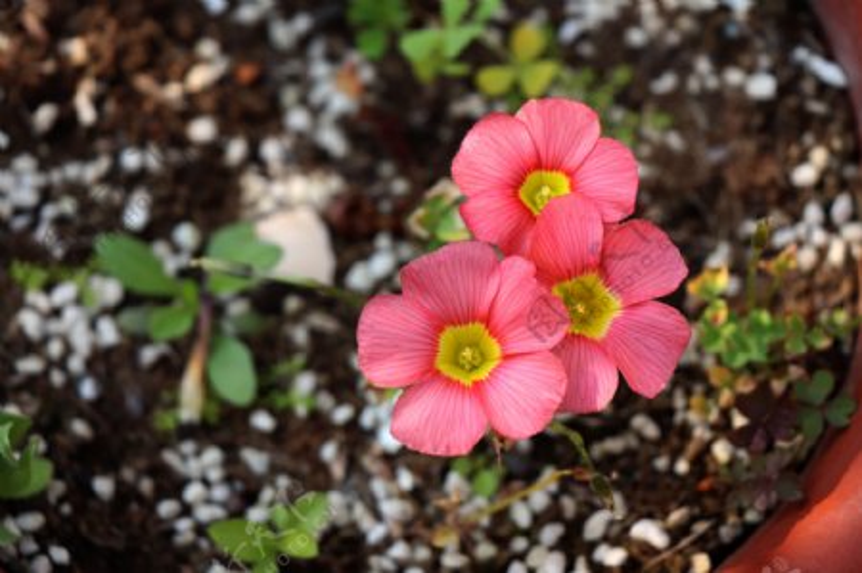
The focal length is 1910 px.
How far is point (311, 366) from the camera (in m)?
0.366
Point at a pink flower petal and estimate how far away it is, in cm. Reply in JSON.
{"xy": [648, 345], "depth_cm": 29.2}
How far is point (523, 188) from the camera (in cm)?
30.0
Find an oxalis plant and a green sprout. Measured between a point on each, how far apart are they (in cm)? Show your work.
Oxalis plant: at (525, 301), depth ~ 28.4 cm
Green sprout: at (196, 309), depth ~ 36.2 cm
Offset across the image ~ 5.9 cm
Depth offset = 36.2 - 28.4 = 7.8 cm
Distance = sqrt(offset across the image**2 + depth offset**2) = sqrt(5.9**2 + 7.8**2) = 9.8 cm
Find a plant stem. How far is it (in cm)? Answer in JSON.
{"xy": [278, 278], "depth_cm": 32.6}
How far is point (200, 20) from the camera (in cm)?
39.4
